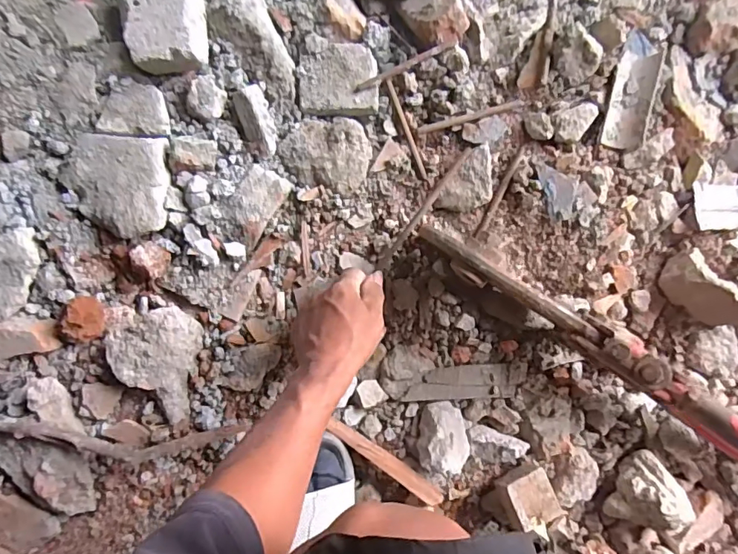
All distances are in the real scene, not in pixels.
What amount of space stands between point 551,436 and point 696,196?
0.994ft

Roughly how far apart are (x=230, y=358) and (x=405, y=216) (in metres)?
0.24

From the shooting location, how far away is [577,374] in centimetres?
55.3

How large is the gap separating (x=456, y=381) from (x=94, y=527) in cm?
42.5

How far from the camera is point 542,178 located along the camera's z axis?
0.53m

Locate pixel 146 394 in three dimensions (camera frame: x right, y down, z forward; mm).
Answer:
(-234, 123, 495)

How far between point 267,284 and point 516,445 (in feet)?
1.08

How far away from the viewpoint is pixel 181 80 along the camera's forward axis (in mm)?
503

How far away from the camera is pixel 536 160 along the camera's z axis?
53.8 centimetres

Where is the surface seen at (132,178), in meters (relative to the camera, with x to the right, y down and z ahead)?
(-0.231, -0.096, 0.465)

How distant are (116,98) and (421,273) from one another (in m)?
0.36

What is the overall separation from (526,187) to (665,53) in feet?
0.67

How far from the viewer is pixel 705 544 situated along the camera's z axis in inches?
23.11

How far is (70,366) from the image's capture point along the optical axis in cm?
49.0

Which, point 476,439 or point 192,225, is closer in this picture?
point 192,225

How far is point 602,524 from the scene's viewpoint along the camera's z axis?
572mm

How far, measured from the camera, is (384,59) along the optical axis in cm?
53.6

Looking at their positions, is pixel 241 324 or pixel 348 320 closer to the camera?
pixel 348 320

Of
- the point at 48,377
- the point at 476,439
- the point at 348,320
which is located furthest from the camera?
the point at 476,439

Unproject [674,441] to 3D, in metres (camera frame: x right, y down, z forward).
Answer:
(0.332, 0.180, 0.555)

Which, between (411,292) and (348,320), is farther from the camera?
(411,292)

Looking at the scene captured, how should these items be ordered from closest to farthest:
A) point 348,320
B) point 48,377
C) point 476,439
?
point 348,320, point 48,377, point 476,439

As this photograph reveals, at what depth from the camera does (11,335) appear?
0.46m
